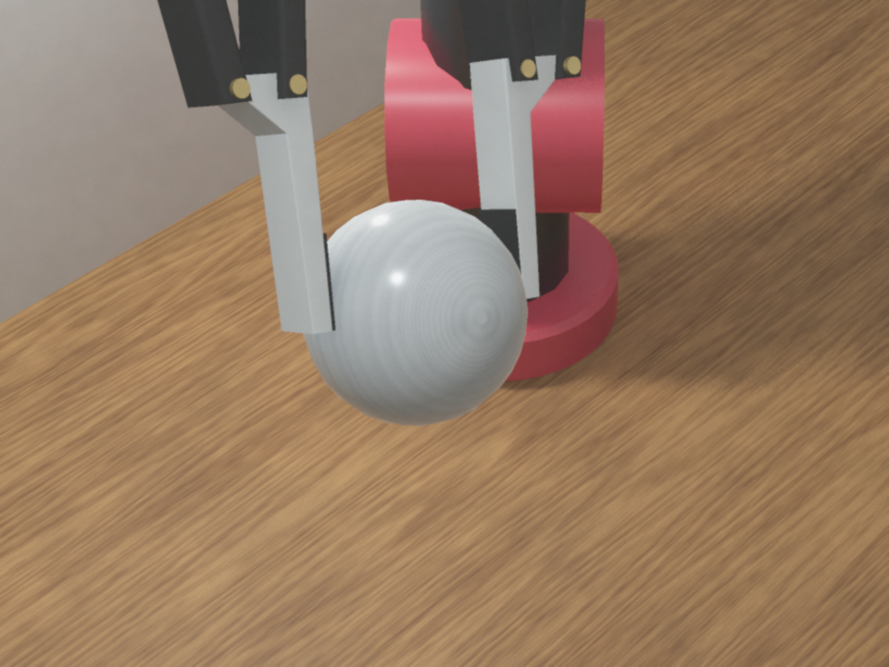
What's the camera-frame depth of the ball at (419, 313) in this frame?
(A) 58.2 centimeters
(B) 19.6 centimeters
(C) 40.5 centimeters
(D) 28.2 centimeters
C
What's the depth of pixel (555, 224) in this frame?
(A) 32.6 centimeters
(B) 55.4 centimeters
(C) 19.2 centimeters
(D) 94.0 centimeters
D
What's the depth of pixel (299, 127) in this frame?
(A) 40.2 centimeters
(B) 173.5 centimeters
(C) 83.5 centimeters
A
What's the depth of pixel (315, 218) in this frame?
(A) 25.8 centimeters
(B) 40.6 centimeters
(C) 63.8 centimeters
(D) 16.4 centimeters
B
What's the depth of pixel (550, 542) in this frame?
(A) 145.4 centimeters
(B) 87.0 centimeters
B
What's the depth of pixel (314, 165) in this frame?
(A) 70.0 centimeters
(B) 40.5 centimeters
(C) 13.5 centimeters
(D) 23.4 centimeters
B
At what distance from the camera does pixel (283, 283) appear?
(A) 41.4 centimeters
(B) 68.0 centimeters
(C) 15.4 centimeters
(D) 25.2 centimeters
A
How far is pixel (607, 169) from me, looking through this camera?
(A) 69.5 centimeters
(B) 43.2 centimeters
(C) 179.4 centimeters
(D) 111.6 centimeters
D
